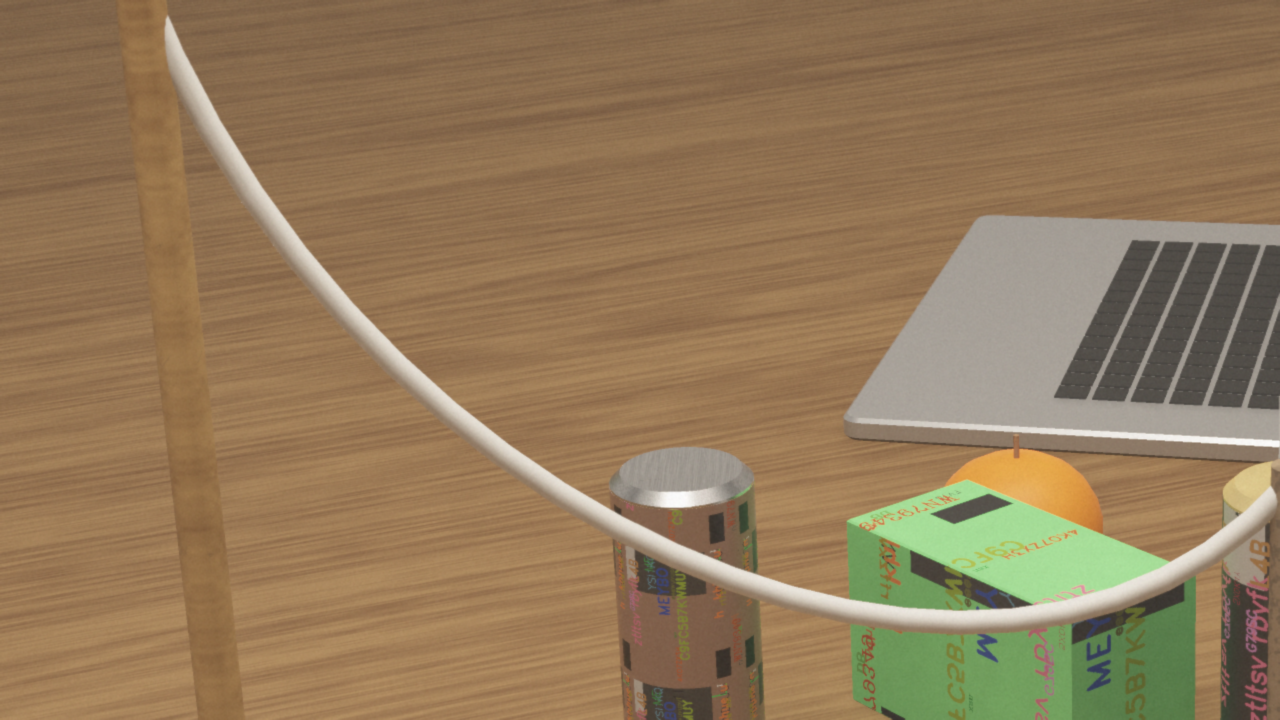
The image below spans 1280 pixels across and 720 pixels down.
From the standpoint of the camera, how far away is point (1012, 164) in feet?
6.330

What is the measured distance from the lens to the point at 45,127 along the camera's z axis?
216.2cm

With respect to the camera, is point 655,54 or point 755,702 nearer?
point 755,702

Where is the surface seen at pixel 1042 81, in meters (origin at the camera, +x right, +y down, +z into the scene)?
(0.287, -0.199, 2.128)

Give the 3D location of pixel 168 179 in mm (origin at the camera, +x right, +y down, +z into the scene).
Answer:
(-138, -53, 870)

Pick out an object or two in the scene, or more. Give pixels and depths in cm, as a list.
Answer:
- laptop (1090, 343): 155.4 cm

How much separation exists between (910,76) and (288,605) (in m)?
0.963

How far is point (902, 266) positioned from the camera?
1739 mm

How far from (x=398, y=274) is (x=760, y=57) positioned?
0.550 metres

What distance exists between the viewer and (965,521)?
1.167 meters

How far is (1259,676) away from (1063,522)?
13.7cm

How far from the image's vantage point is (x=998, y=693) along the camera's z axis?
1122 millimetres

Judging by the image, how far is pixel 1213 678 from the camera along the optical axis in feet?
3.947

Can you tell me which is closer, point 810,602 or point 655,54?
point 810,602

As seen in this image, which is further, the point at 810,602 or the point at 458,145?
the point at 458,145

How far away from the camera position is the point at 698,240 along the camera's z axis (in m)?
1.810

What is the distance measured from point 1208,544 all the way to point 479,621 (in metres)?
0.454

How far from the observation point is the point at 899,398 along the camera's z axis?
1.495m
